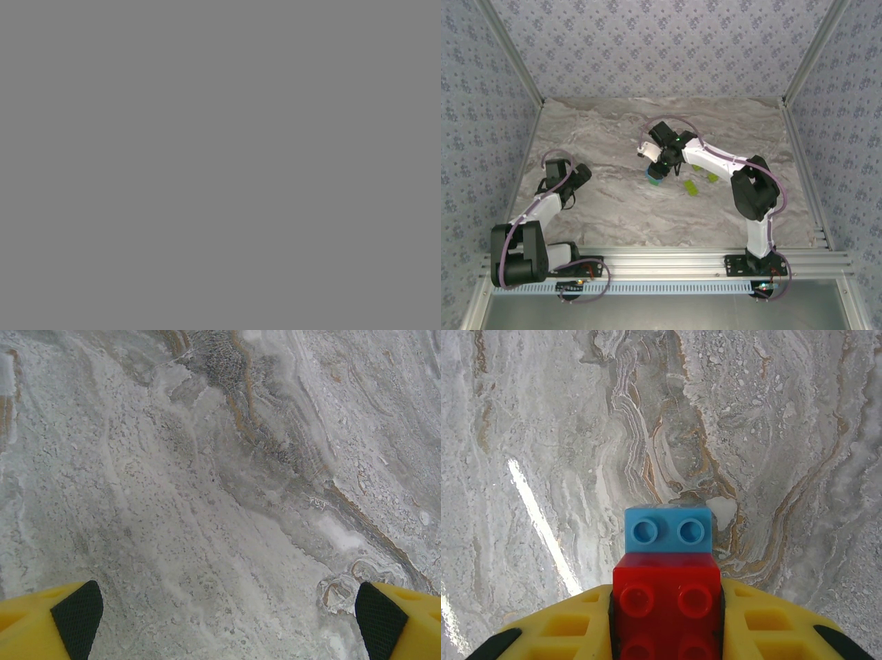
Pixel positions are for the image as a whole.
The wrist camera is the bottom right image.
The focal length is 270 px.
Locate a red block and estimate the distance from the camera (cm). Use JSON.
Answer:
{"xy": [667, 567], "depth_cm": 7.8}

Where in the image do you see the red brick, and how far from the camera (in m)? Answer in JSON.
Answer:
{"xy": [667, 608], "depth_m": 0.078}

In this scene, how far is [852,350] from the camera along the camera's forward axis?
16.6 centimetres

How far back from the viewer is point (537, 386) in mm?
179

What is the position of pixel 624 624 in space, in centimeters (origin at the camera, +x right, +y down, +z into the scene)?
(-1.1, 3.8, 7.9)

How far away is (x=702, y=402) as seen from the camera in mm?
172

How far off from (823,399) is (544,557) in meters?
0.21

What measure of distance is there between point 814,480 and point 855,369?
0.241 feet

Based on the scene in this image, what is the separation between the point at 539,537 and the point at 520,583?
0.112ft

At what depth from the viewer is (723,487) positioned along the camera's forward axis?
0.17 m

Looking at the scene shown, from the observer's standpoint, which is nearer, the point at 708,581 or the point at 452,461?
the point at 708,581

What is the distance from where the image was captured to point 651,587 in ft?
0.26

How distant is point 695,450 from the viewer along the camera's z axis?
0.566 feet

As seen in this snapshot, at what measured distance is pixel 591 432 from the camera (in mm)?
177

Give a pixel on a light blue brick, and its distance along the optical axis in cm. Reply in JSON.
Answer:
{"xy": [668, 529], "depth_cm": 9.1}

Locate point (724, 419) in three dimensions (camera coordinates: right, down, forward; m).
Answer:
(0.040, -0.049, 0.171)

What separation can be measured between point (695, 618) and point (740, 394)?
143mm

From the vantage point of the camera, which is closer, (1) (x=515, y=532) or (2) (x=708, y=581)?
(2) (x=708, y=581)

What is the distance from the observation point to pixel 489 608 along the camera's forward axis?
0.600 ft
